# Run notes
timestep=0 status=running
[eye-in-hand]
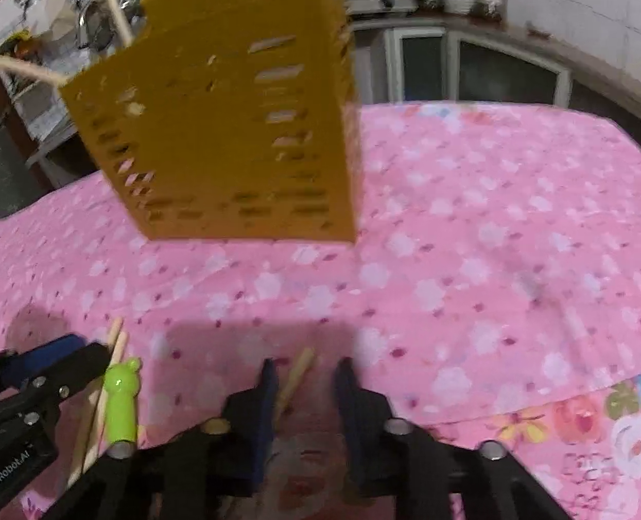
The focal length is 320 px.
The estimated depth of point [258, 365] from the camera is thirteen centimetres.
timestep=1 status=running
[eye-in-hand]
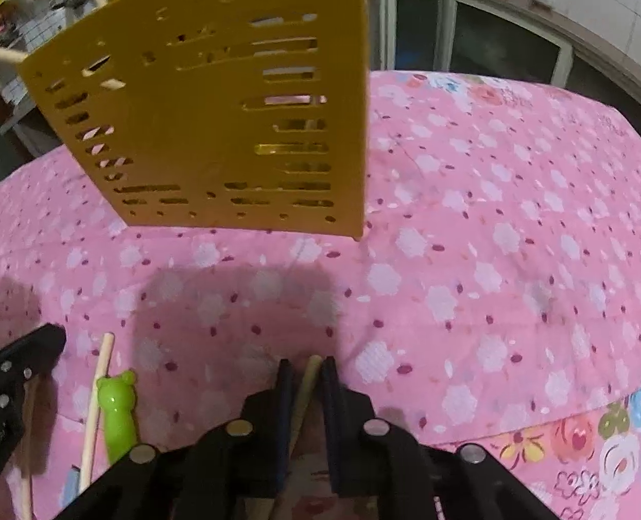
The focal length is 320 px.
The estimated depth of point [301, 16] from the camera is seven centimetres.
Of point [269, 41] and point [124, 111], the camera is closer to point [269, 41].
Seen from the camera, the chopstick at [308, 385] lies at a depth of twelve centimetres.
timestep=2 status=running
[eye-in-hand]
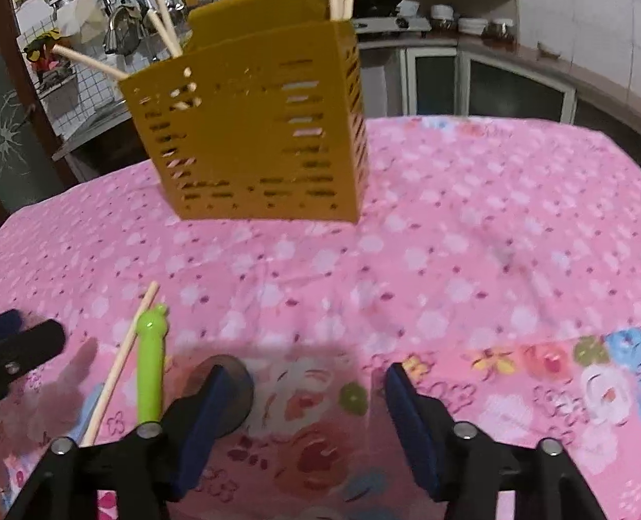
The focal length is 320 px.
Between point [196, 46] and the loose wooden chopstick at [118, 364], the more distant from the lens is point [196, 46].
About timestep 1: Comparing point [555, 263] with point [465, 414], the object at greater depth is point [555, 263].
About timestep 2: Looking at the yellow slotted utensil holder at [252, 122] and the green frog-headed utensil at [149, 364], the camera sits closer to the green frog-headed utensil.
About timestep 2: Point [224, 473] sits eleven centimetres from the camera.
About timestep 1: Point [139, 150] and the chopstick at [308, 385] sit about thirteen centimetres from each other.
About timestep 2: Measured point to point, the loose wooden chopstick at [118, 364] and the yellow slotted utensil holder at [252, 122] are sixteen centimetres apart.
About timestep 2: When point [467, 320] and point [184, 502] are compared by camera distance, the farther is point [467, 320].
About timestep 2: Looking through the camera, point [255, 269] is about nineteen centimetres away.
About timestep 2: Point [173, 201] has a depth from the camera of twenty-four centimetres.
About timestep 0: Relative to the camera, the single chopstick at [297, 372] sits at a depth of twelve centimetres.
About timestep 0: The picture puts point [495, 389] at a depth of eleven centimetres.
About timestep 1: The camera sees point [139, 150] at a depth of twelve centimetres.
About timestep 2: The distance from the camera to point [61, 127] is one hundred centimetres.
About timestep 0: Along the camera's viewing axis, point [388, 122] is twenty-six centimetres out.
